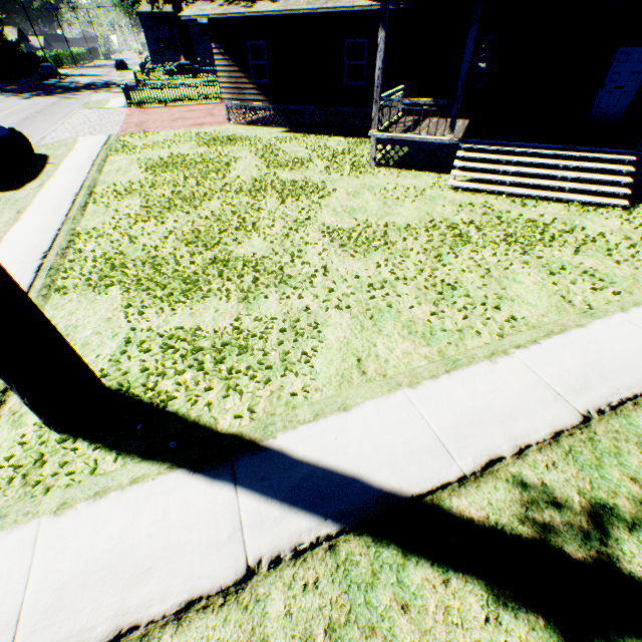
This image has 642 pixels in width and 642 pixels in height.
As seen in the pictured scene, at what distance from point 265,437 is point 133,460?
1475 mm

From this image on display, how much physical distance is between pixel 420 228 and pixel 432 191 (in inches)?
111

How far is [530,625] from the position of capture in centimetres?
245

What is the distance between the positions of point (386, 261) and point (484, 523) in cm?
485

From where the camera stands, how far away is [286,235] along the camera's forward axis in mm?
7645

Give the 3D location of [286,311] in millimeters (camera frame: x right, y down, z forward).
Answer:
(-596, -164, 5531)

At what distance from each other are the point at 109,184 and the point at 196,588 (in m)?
12.2

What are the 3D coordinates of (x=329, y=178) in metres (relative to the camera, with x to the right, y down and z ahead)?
(0.29, -4.86, 10.92)

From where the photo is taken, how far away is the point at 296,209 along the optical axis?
891cm

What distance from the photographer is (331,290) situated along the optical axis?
5.90 metres

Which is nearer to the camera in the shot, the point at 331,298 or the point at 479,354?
the point at 479,354

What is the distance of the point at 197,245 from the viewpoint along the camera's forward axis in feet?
23.9

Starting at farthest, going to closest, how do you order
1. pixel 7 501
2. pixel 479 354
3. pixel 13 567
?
pixel 479 354 > pixel 7 501 > pixel 13 567

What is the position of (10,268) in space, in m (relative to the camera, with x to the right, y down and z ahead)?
(-6.37, -1.08, 6.58)

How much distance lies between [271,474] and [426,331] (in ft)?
10.3

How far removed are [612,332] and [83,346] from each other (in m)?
8.09

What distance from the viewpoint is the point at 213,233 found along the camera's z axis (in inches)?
305

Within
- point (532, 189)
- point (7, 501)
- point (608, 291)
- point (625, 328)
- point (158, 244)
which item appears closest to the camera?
point (7, 501)

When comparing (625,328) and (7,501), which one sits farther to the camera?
(625,328)

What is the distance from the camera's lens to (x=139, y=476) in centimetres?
335

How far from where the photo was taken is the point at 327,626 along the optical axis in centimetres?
247

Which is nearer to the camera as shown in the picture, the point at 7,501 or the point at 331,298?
the point at 7,501

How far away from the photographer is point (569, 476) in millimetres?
3275
